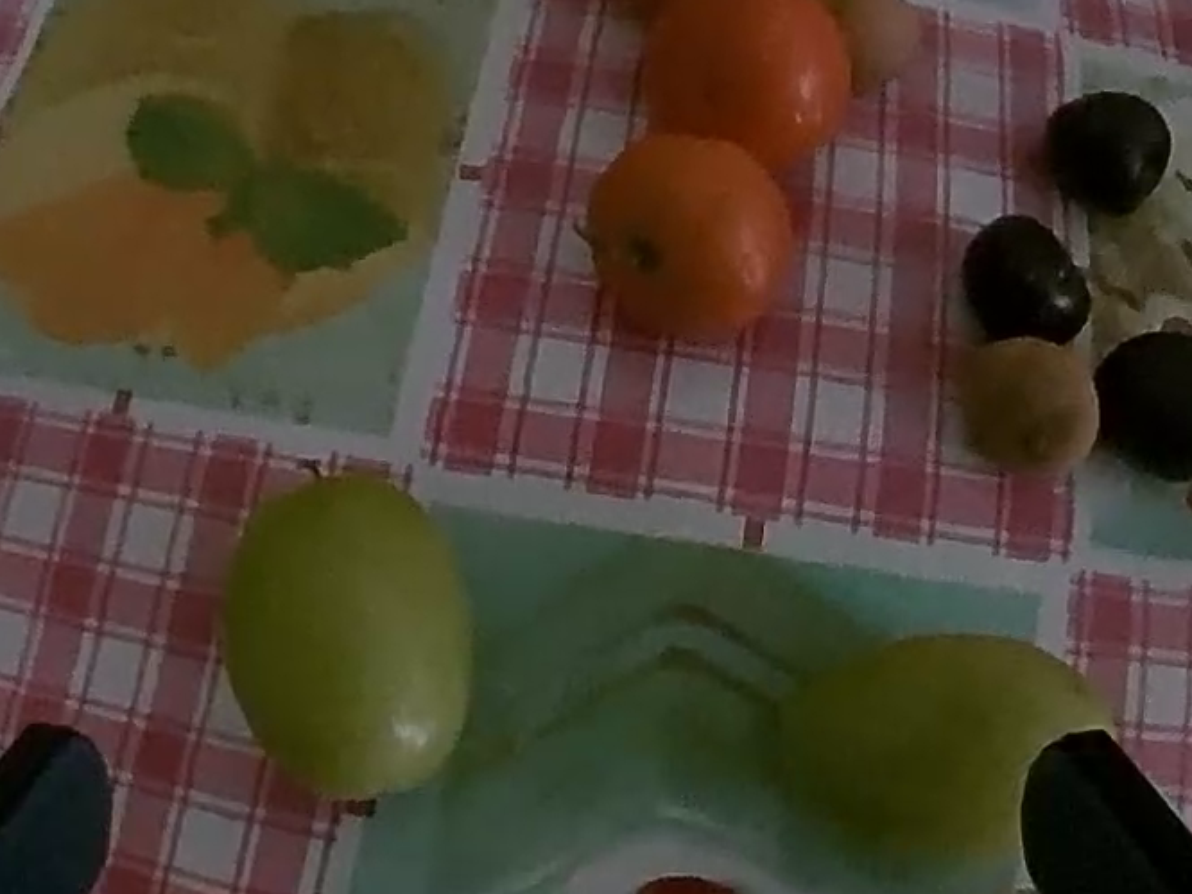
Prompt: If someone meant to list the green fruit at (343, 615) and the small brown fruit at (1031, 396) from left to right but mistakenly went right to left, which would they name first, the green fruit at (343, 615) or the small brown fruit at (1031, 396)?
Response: the small brown fruit

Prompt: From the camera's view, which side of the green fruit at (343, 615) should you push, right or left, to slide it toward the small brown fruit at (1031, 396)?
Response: left

